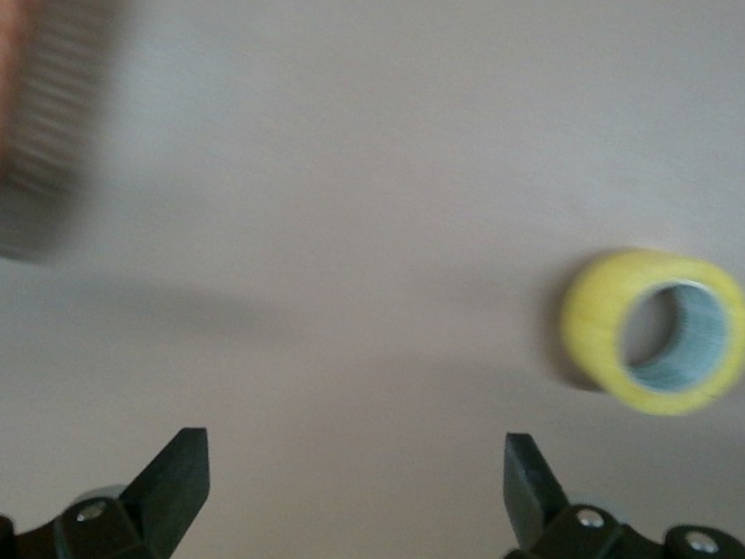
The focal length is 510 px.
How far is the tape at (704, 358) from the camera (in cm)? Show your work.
Physical size: about 10.7 cm
Opposite edges: (640, 410), (672, 256)
Apparent size = sqrt((672 - 640)^2 + (410 - 256)^2) = 157 px
Distance from the camera = focal length * physical size / apparent size = 510 * 10.7 / 157 = 34.8 cm
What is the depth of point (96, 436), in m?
0.36
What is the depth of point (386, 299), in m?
0.36
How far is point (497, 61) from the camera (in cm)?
33.9
